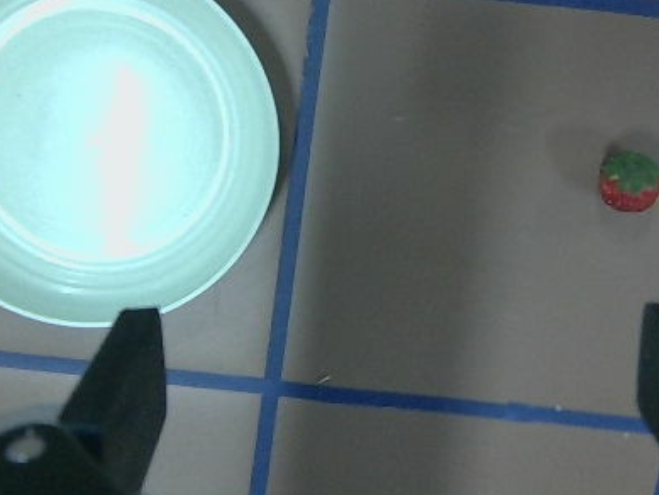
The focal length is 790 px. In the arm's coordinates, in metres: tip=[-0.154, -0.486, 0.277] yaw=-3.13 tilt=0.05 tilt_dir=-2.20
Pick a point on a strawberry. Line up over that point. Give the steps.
Strawberry: at (631, 183)
Spot straight below the gripper: (359, 121)
Gap right in the image ≈ 0.139 m
Gap up in the image ≈ -0.031 m
Image right, in the arm's axes = (cos(yaw), sin(yaw)) = (cos(-3.13), sin(-3.13)) = (-1.000, -0.012)
Image up, in the arm's axes = (-sin(yaw), cos(yaw)) = (0.012, -1.000)
Move = gap right · image right + gap up · image up = 0.139 · (-1.000, -0.012) + (-0.031) · (0.012, -1.000) = (-0.139, 0.029) m
Target = tip + move = (-0.154, -0.486) + (-0.139, 0.029) = (-0.293, -0.457) m
Length of the move = √((-0.139)² + 0.029²) = 0.142 m
Lined up to begin with (within 0.02 m)? 0.142 ≥ 0.02, so no
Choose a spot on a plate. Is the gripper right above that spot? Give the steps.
Plate: at (85, 127)
Spot straight below the gripper: (359, 121)
Gap right in the image ≈ -0.147 m
Gap up in the image ≈ 0.000 m
Image right, in the arm's axes = (cos(yaw), sin(yaw)) = (cos(-3.13), sin(-3.13)) = (-1.000, -0.012)
Image up, in the arm's axes = (-sin(yaw), cos(yaw)) = (0.012, -1.000)
Move = gap right · image right + gap up · image up = -0.147 · (-1.000, -0.012) + 0.000 · (0.012, -1.000) = (0.147, 0.002) m
Target = tip + move = (-0.154, -0.486) + (0.147, 0.002) = (-0.007, -0.484) m
Length of the move = √(0.147² + 0.002²) = 0.147 m
Lined up (within 0.02 m)? 0.147 ≥ 0.02, so no
